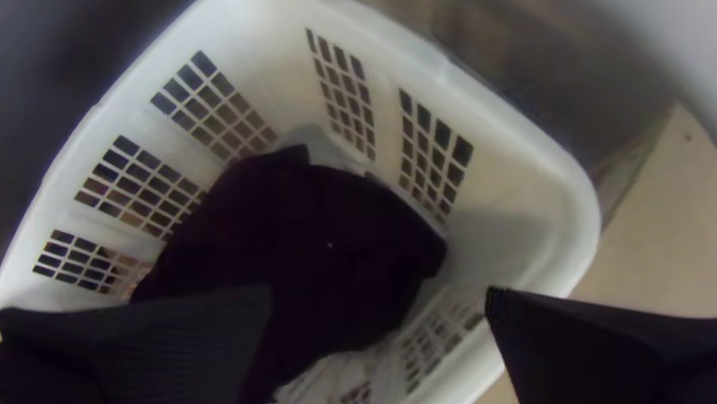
What distance is the white basket seen at (586, 217) from the camera at? (in inches) Reply in plain English. Close to 7.3 inches.
I want to know how far the point at (146, 234) is from the white basket seen at (586, 217). (in inches) Reply in plain English. Best guess: 20.0 inches.
Which is at a greater distance from the camera, the point at (433, 38) or the point at (453, 1)? Reply in plain English. The farther one is the point at (433, 38).
What distance separates the point at (146, 234) from the camera? (in inches) Reply in plain English. Approximately 17.7 inches.
How much further away from here is the point at (169, 37) than the point at (453, 354)? (in inches) Reply in plain English. Approximately 4.6 inches.
